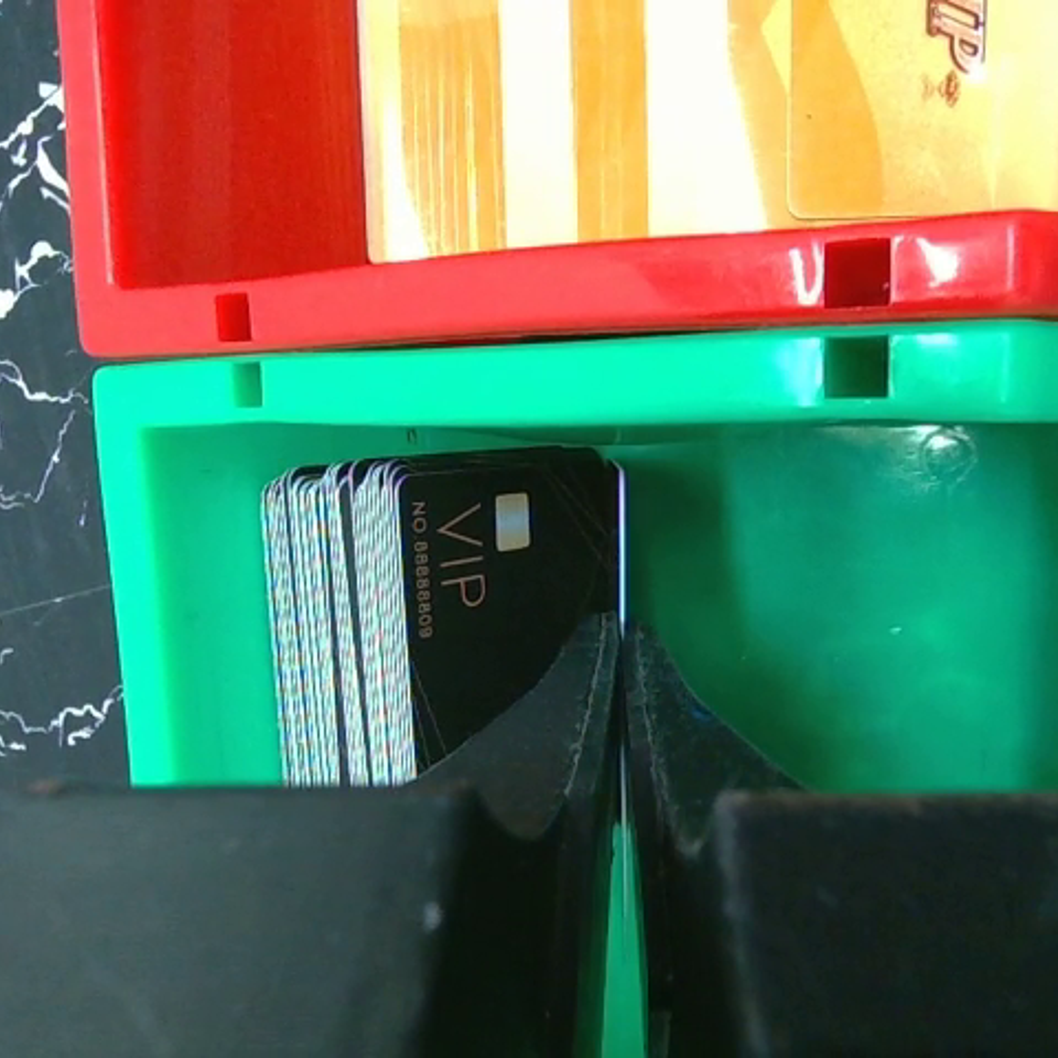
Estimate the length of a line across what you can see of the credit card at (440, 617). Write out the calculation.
Actual size: about 7.1 cm
Endpoints: (272, 628), (619, 606)
Size in pixels = sqrt((619 - 272)^2 + (628 - 606)^2) = 348 px
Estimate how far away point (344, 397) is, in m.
0.120
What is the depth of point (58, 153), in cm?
24.7
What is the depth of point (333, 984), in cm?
2.9
